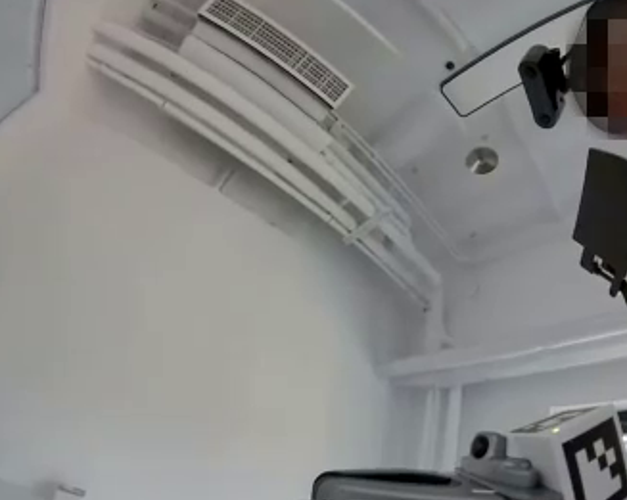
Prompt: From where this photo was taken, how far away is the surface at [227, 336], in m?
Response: 1.508 m.

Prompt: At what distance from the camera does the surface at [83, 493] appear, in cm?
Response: 75.6 cm.

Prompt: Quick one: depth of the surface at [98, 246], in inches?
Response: 52.9 in.

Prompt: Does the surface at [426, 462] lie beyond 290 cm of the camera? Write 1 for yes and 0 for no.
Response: 0

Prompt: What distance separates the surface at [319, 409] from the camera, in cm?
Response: 160.3 cm.

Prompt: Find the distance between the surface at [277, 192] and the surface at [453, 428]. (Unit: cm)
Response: 208.5 cm.

